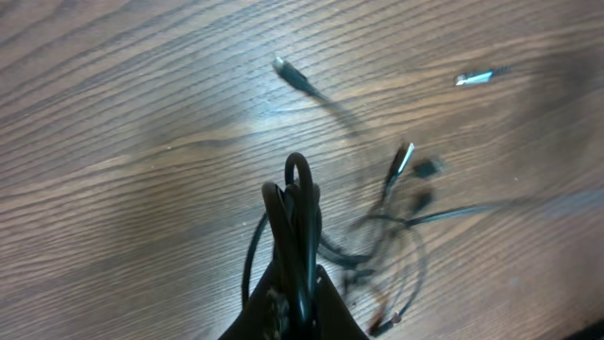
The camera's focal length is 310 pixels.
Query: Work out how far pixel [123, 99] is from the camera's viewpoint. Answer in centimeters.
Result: 23.1 centimeters
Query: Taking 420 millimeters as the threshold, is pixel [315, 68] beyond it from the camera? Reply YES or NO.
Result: NO
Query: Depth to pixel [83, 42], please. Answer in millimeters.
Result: 220 millimeters
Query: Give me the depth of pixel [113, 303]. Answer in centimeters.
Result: 25.1 centimeters
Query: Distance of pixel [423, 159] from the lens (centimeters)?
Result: 29.7 centimeters
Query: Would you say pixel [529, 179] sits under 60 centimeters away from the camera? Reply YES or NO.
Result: YES
